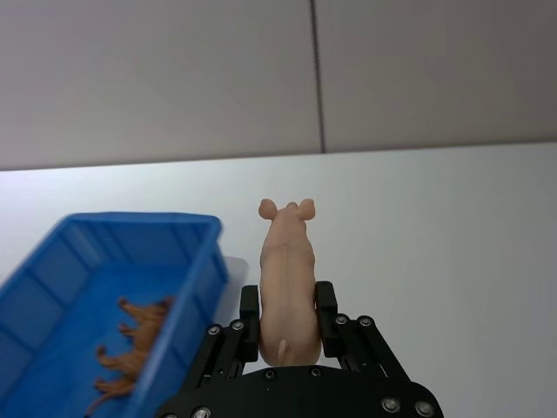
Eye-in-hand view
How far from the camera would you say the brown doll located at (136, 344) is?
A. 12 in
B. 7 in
A
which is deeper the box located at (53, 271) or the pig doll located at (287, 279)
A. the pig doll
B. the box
B
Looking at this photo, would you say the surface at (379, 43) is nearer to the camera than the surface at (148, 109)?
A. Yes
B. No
A
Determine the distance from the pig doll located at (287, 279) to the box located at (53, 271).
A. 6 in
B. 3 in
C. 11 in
C
